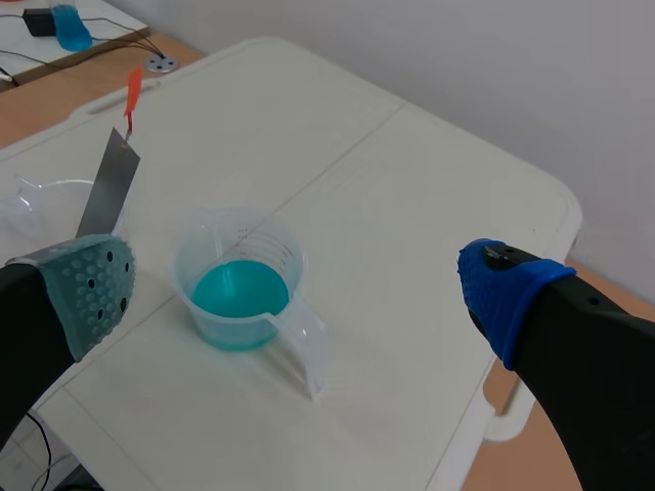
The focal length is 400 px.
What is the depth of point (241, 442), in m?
0.29
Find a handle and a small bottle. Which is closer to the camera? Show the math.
Handle: at (301, 329), depth ≈ 27.5 cm
Small bottle: at (74, 36), depth ≈ 87.5 cm
Depths: 27.5 < 87.5
Answer: handle
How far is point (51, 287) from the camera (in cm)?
8.3
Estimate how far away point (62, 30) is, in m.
0.86
